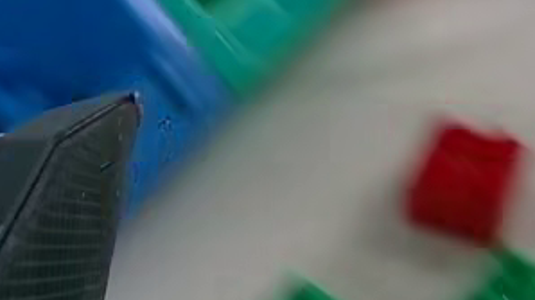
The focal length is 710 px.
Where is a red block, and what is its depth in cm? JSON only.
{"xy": [467, 173], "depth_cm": 22.3}
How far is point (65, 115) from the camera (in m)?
0.086
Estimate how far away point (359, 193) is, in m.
0.243
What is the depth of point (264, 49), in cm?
25.2
